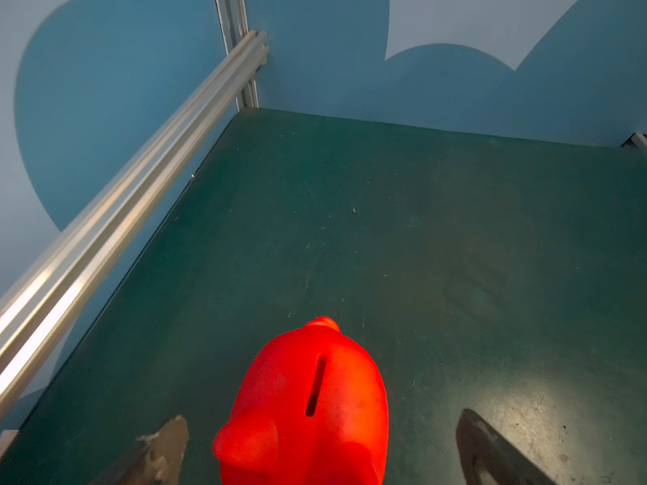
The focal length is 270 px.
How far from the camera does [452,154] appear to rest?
1.358ft

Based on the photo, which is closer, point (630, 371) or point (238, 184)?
point (630, 371)

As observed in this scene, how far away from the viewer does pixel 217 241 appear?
1.028 ft

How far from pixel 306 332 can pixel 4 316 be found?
224 mm

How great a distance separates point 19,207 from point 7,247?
31 mm

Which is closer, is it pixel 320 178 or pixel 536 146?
pixel 320 178

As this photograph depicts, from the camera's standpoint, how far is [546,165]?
1.332ft

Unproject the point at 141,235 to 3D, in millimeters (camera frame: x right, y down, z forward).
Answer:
(-209, -7, 309)

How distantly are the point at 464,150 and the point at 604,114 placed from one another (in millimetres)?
236

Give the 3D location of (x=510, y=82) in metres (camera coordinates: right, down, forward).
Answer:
(0.288, -0.230, 0.429)

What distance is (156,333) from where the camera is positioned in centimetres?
25.1

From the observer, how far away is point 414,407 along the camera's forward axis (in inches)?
8.69

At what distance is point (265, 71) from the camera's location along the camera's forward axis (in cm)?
49.2

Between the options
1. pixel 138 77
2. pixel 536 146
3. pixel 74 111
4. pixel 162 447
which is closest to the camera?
pixel 162 447

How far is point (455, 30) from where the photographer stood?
1.303ft

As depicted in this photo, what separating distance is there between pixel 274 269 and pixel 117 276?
0.166 meters

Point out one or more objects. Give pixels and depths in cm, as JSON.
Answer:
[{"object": "red piggy bank", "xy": [314, 398], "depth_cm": 14.1}]

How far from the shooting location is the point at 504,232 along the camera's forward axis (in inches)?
12.99
